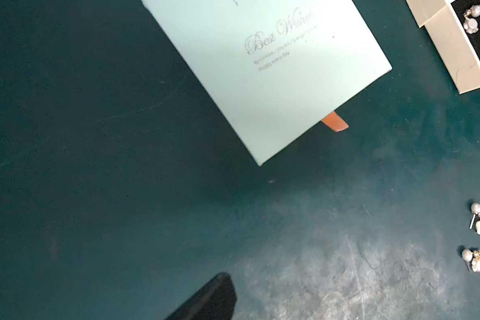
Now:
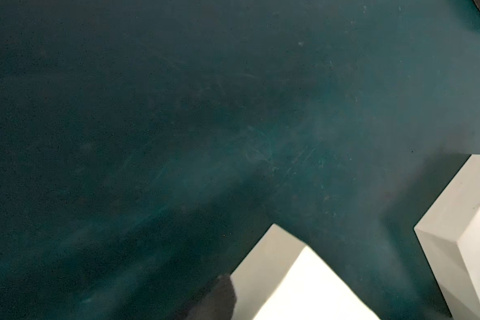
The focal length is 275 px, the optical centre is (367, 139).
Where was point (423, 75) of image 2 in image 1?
out of view
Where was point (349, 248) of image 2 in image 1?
out of view
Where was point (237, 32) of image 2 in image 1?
out of view
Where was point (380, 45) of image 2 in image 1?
out of view
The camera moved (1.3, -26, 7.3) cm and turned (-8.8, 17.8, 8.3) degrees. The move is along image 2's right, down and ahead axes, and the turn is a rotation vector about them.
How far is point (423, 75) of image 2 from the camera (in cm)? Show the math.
Match in image 1: out of view, so can't triangulate
Estimated depth ≈ 20.1 cm
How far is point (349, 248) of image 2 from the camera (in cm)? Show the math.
Match in image 1: out of view, so can't triangulate
Estimated depth ≈ 15.9 cm
